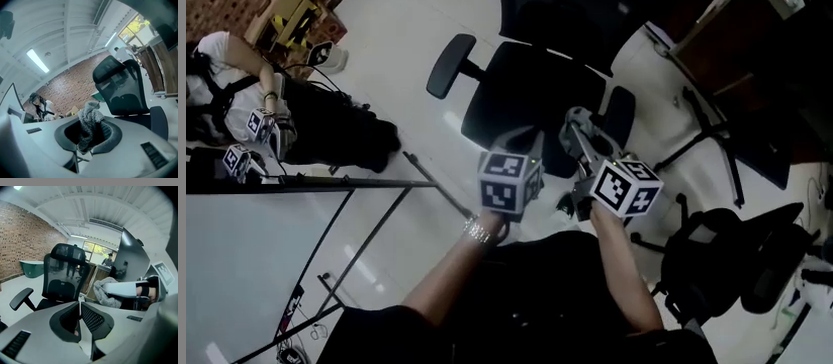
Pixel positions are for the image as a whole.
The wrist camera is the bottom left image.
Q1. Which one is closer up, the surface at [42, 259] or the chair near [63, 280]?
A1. the chair near [63, 280]

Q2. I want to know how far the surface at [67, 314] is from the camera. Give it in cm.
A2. approximately 6.3 cm

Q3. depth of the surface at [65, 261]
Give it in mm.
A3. approximately 493 mm

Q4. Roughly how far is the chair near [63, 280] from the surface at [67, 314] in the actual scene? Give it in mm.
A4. approximately 528 mm

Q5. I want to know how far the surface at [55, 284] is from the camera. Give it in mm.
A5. approximately 500 mm

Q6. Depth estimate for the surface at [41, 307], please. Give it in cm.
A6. approximately 42.0 cm

